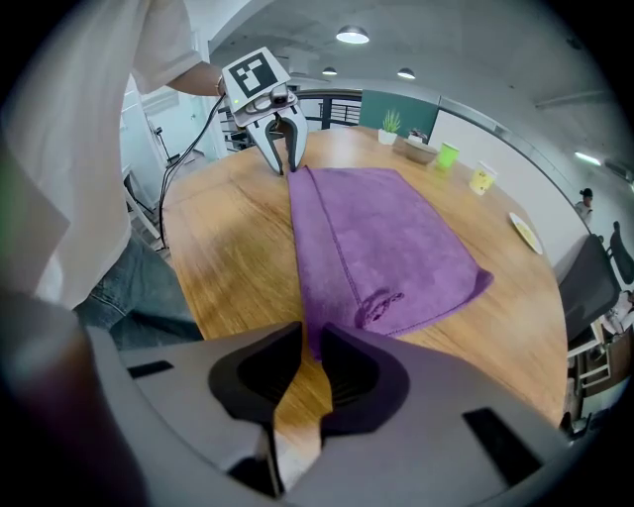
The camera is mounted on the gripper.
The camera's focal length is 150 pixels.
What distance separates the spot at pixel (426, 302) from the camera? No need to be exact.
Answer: 5in.
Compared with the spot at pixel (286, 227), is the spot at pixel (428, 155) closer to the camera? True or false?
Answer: False.
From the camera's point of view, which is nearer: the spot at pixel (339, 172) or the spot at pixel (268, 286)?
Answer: The spot at pixel (268, 286).
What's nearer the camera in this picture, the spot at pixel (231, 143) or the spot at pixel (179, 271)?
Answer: The spot at pixel (179, 271).
